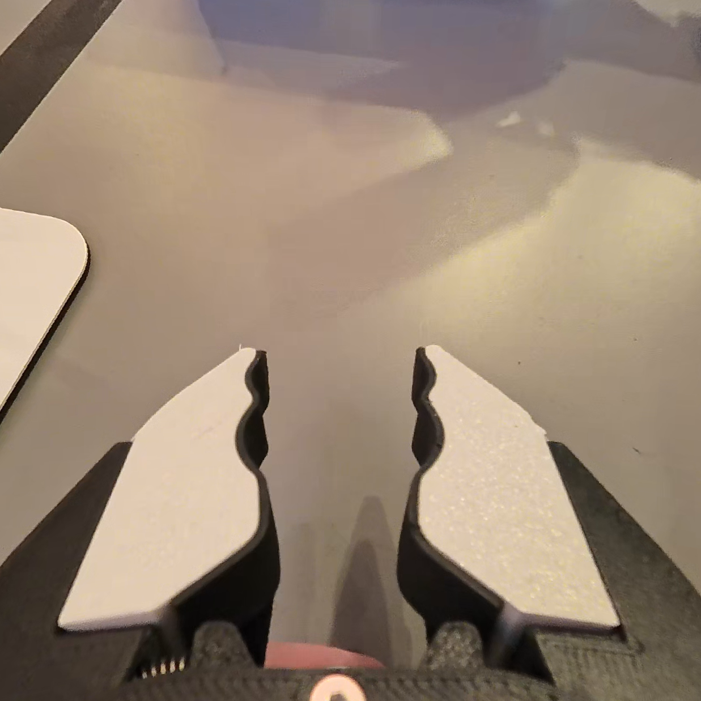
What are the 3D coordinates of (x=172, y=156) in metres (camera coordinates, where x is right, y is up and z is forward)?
(-0.095, 0.102, 0.251)

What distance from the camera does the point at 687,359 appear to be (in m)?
0.191

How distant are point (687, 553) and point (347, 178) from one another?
215 millimetres

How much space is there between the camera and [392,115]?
0.268 m

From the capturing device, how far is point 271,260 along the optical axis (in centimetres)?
21.6

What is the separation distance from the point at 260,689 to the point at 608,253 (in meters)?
0.230

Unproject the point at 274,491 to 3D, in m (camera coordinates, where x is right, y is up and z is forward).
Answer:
(-0.028, -0.052, 0.162)

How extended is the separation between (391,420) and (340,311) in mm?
55

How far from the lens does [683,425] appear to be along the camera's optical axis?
0.577 ft

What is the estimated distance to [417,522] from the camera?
0.235 ft

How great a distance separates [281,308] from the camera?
0.203 meters

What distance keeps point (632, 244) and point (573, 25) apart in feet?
0.590

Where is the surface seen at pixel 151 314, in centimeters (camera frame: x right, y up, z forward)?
(-8.7, 1.5, 20.1)

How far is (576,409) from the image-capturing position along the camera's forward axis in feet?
0.588

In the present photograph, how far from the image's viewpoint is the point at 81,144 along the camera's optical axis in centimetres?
25.6

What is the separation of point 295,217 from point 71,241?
105 mm

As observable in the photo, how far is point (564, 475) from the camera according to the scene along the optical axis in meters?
0.082

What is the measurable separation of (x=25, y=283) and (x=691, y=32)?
0.406 meters
